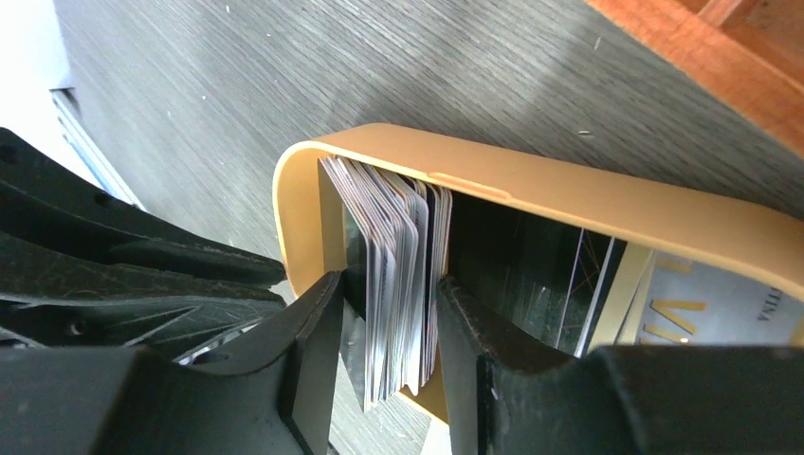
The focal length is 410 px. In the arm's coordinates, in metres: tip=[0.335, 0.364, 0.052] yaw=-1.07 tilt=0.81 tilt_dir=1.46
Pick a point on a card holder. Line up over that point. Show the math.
Card holder: pixel (627, 218)
Spot straight below the gripper: (388, 282)
Gap right in the picture: about 0.069 m
Gap up in the picture: about 0.042 m
Picture right, in the arm's axes = (cos(yaw), sin(yaw)) = (cos(-1.07), sin(-1.07)) = (0.480, -0.877)
Picture up, in the arm's axes = (-sin(yaw), cos(yaw)) = (0.877, 0.480)
Move = gap right * picture right + gap up * picture up = 0.069 * (0.480, -0.877) + 0.042 * (0.877, 0.480) = (0.070, -0.040) m
Goal = tip + move = (0.335, 0.364) + (0.070, -0.040) = (0.405, 0.324) m
Distance to move = sqrt(0.070^2 + (-0.040)^2) = 0.081 m
Lined up before the move (within 0.02 m)? 0.081 >= 0.02, so no
